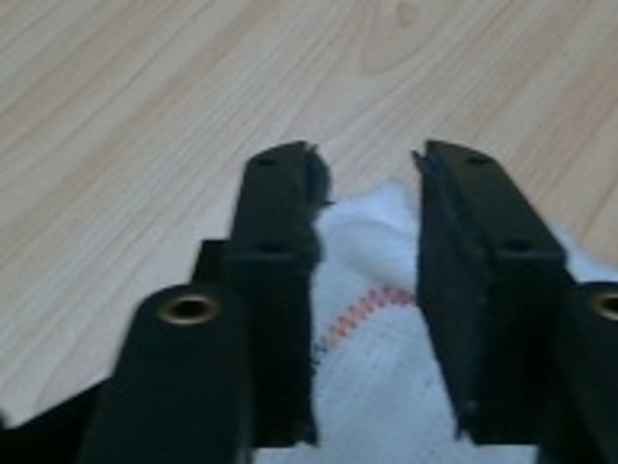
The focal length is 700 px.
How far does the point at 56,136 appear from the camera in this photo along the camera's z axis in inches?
7.31

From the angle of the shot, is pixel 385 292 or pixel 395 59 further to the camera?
pixel 395 59

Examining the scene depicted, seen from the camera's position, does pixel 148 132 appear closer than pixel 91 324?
No

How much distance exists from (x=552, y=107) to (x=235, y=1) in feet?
0.312

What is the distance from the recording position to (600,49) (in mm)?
183

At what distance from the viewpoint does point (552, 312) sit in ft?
0.249

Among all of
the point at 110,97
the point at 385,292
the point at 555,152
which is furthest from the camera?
the point at 110,97

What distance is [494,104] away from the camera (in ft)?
0.583

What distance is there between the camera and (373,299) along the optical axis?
14.5 cm

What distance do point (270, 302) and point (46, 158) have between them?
4.99 inches

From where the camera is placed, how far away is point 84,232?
171 millimetres

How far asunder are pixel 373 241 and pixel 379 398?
0.035 meters

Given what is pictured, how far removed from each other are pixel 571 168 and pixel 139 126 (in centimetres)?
11.1

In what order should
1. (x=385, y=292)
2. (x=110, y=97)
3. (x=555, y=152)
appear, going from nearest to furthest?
(x=385, y=292)
(x=555, y=152)
(x=110, y=97)

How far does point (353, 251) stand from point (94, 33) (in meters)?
0.108

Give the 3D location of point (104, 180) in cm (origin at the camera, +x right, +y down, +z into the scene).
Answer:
(-5.2, -1.3, 17.7)

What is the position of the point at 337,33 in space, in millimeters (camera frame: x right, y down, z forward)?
(8, -56, 194)

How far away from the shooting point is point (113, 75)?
0.194m

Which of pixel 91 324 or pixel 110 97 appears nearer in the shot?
pixel 91 324

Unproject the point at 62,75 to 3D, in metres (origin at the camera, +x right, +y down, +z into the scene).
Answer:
(-0.069, -0.044, 0.196)

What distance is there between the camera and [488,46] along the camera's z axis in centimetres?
18.7

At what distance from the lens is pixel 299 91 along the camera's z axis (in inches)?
7.30

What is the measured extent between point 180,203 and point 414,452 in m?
0.082
